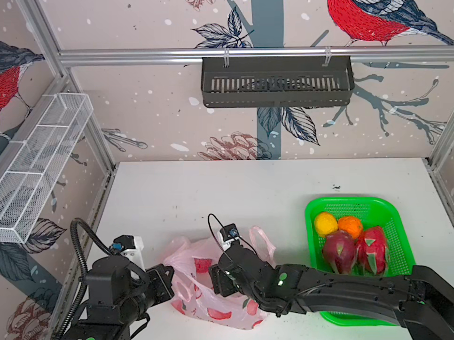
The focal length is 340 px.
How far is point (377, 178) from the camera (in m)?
1.231
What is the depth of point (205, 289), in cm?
74.8
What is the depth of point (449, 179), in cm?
124.0
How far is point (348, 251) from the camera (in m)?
0.915
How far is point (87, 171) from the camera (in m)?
1.157
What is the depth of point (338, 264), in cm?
90.5
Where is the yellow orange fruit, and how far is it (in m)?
(325, 224), 0.990 m
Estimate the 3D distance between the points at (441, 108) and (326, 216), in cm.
54.9
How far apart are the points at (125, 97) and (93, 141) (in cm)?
21.1
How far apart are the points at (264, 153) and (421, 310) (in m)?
0.892
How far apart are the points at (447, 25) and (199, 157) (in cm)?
87.4
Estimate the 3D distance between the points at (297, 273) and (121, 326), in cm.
29.9
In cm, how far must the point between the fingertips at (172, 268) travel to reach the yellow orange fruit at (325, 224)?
46.2
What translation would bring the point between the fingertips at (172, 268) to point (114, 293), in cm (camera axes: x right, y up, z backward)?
-3.7, 1.1, 21.7
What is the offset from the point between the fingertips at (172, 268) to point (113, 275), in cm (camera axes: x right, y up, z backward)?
-3.8, 3.9, 21.8
